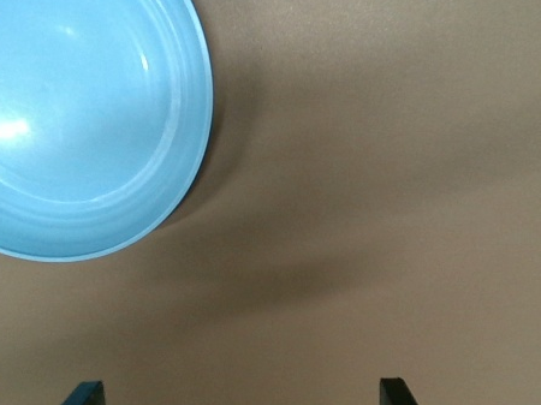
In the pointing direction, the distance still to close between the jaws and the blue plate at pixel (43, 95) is 4 inches.
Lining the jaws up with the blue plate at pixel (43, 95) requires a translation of 5 inches left and 5 inches up.
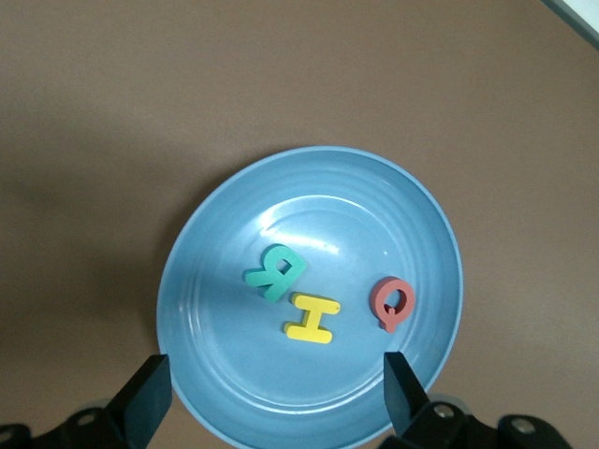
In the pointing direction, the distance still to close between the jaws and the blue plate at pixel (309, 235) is 3 inches.
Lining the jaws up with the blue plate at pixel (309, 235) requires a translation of 1 inch right and 2 inches up.
